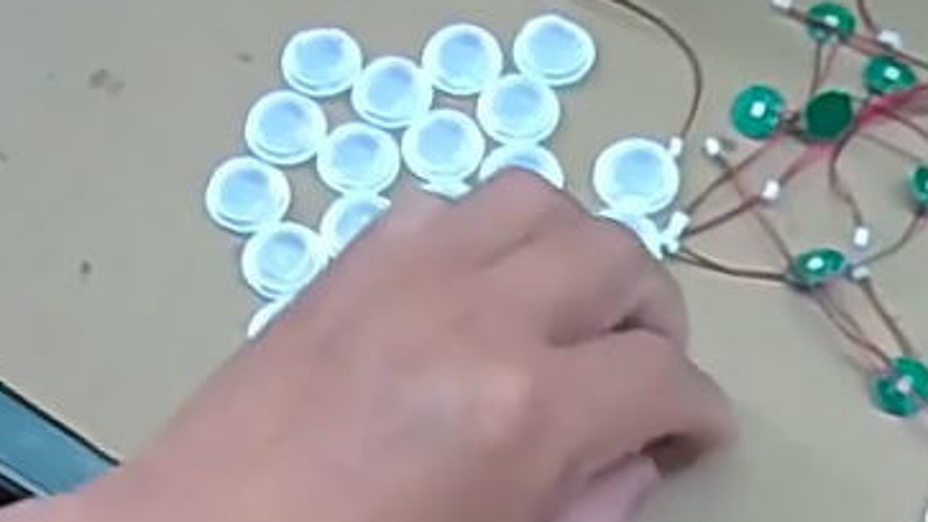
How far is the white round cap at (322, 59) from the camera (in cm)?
42.8
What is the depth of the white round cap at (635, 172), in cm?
40.9
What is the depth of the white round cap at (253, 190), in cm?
40.6
